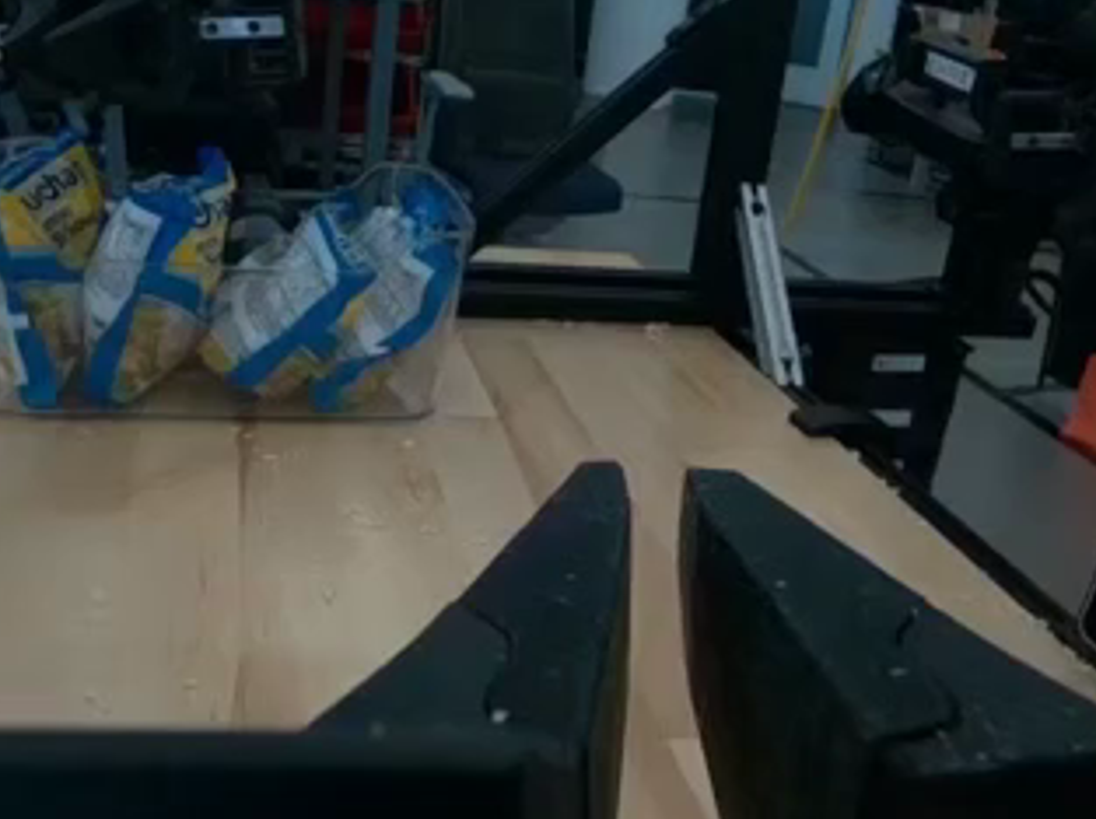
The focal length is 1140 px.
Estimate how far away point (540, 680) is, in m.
0.065
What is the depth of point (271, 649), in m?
0.408
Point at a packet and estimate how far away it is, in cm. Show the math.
Pixel: (159, 257)
Opposite edges: (95, 257), (213, 291)
Size in pixels = sqrt((213 - 95)^2 + (291 - 257)^2) = 123 px
Real size: about 5.6 cm
Depth = focal length * real size / size in pixels = 1140 * 5.6 / 123 = 51.9 cm
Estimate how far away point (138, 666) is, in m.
0.389
